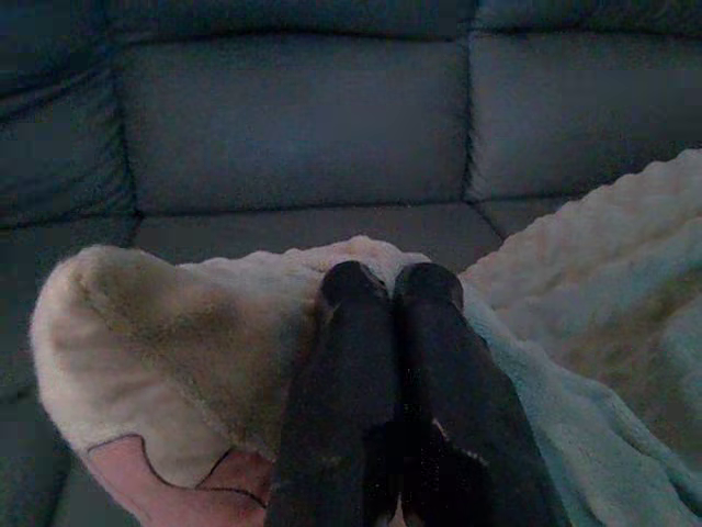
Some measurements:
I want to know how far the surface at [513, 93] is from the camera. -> roughly 68.4 cm
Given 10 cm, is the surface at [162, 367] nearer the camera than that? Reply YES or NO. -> YES
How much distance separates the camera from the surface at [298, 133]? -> roughly 62.5 cm
